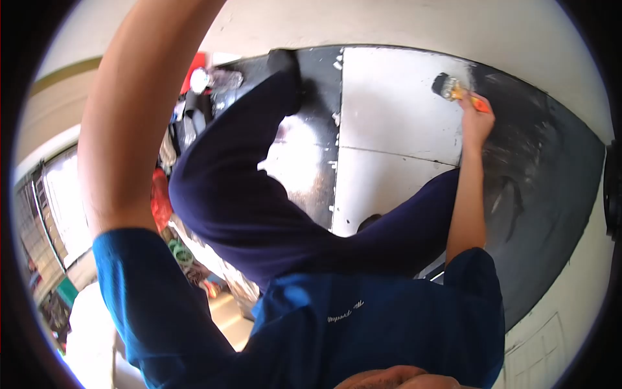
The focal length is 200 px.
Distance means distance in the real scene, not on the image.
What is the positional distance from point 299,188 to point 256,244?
44.4 centimetres

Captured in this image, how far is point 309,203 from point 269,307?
48.9cm

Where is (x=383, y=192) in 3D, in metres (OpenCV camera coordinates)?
(0.219, 0.004, 0.645)

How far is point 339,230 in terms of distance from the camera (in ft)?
2.45

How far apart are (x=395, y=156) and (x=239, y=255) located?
51.1cm

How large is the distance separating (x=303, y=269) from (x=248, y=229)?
4.82 inches

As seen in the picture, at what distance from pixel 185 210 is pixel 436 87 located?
58.9 cm

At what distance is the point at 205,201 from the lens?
0.764 feet

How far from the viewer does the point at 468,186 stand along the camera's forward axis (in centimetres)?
29.2

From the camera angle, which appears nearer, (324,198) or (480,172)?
(480,172)

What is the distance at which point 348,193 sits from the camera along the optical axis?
684 mm

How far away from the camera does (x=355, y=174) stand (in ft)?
2.11

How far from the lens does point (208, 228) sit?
0.24m

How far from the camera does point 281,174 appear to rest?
28.91 inches

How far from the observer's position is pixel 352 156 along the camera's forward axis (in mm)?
623

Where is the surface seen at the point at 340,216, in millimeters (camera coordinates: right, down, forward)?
(82, 92, 722)

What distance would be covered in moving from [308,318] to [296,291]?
89mm

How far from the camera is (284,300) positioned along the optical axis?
0.29 metres

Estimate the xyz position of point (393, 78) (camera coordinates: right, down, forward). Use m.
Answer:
(0.218, -0.328, 0.480)
